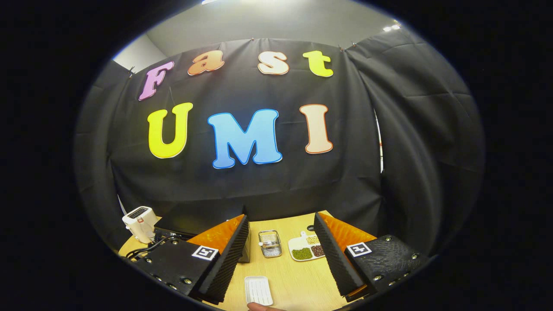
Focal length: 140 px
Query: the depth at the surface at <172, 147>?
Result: Close to 21.6 inches.
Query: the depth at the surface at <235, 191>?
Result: Close to 24.8 inches.
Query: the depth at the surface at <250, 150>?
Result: Close to 25.0 inches.
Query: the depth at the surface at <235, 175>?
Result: Close to 24.7 inches.
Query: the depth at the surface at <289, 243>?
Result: Close to 17.5 inches.
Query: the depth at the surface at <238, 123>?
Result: Close to 24.2 inches.
